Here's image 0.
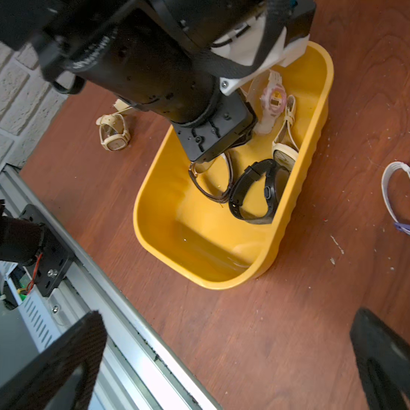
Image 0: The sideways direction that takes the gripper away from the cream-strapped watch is left.
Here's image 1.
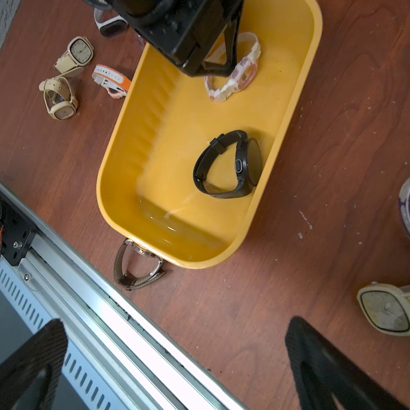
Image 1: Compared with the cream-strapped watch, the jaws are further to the right in the image.
